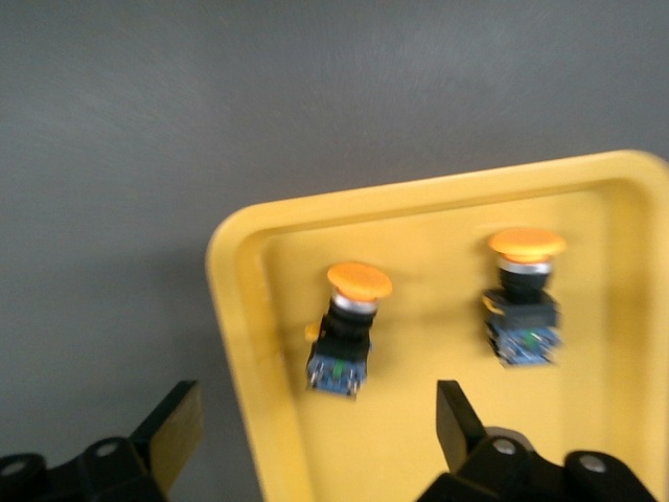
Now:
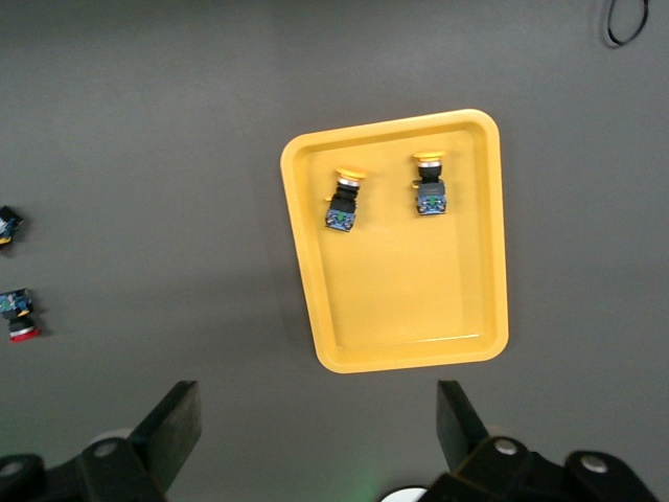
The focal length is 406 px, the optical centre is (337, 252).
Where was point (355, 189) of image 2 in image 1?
[368, 318]
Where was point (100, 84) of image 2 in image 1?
out of view
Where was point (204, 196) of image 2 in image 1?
[65, 314]
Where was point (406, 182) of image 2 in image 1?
[469, 291]
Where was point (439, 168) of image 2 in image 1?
[548, 277]
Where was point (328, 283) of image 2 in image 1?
[313, 472]
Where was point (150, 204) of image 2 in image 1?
out of view
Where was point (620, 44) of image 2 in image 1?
out of view
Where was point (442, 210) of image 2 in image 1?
[549, 357]
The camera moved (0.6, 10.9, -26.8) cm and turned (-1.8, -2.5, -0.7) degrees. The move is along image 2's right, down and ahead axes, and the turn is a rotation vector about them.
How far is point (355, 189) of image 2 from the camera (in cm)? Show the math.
Same point in image 1: (368, 318)
Lens distortion: small
With the camera's turn undone = (368, 318) rotated by (1.8, 2.5, 0.7) degrees = (385, 306)
Parallax in y = 306 − 189 = 117 px
Pixels from centre = 306 − 252 = 54 px
Depth = (focal length × move down − pixels from centre × move ahead) ÷ parallax = (406 × 10.9 − 54 × (-26.8)) ÷ 117 = (4425.4 − (-1447.2)) ÷ 117 = 5872.6 ÷ 117 = 50.2 cm
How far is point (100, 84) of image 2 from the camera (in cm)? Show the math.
Same point in image 1: out of view, so can't triangulate
Estimated depth ≈ 52.6 cm
